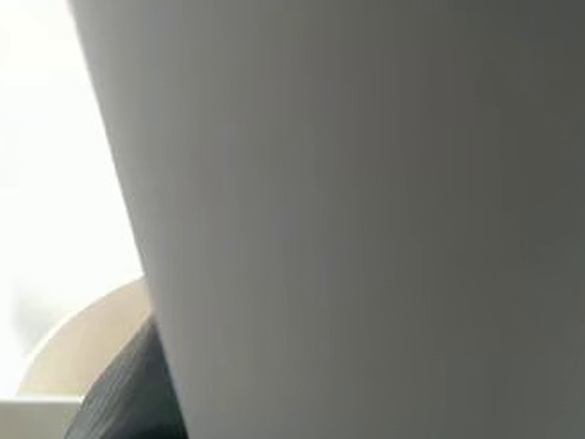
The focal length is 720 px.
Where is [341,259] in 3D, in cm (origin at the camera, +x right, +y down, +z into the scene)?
(0.3, 0.3, 5.0)

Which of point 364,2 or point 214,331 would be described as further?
point 214,331

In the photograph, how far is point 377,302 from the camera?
5.1cm

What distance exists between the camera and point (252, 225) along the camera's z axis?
5.1 centimetres

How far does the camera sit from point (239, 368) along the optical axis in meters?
0.061

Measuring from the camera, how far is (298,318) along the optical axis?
0.178 feet

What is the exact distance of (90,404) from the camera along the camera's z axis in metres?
0.074

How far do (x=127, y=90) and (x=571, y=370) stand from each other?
0.125 feet

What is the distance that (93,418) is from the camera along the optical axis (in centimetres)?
6.9

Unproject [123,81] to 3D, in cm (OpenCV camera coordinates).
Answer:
(-1.2, -1.0, 5.1)

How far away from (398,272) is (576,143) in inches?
0.57

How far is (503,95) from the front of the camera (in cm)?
4.1

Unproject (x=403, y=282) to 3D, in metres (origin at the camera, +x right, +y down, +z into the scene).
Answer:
(0.008, 0.004, 0.050)

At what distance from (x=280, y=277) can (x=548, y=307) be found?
0.062 feet

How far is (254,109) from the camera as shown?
0.149 feet

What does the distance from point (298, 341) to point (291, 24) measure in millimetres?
25

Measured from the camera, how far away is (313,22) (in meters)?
0.041
